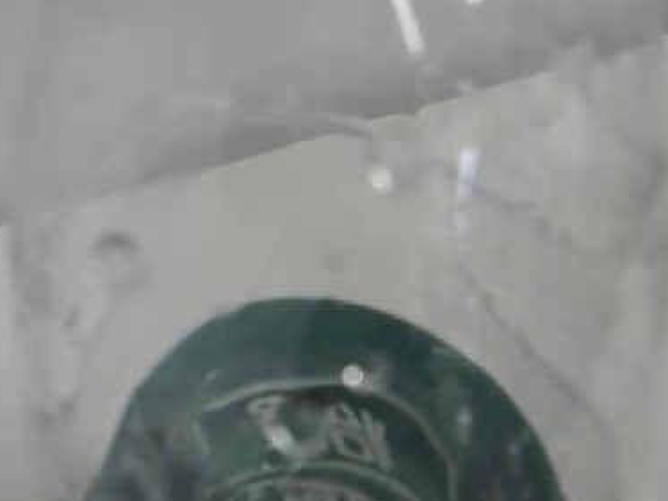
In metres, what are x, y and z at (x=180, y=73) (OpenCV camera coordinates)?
(-0.058, -0.066, 0.330)

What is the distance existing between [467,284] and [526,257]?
0.031 meters

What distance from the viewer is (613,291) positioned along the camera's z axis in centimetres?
29.0

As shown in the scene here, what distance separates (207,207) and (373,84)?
4.75 inches

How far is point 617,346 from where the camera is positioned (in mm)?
264

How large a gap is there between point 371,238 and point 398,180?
4.9cm

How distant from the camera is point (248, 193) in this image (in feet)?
1.083

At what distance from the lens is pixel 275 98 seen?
14.37 inches

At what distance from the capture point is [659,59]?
1.667 feet

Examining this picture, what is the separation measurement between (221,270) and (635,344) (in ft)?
0.426

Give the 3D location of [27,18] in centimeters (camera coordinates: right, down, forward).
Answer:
(-9.5, -7.2, 27.1)

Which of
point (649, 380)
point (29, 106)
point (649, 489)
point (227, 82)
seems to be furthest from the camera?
point (227, 82)

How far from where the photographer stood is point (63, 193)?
305 millimetres

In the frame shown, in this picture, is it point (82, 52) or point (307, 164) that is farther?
point (307, 164)

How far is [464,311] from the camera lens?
0.274m

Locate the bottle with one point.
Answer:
[341, 393]

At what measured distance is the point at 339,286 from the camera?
11.05 inches

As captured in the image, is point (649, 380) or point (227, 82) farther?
point (227, 82)
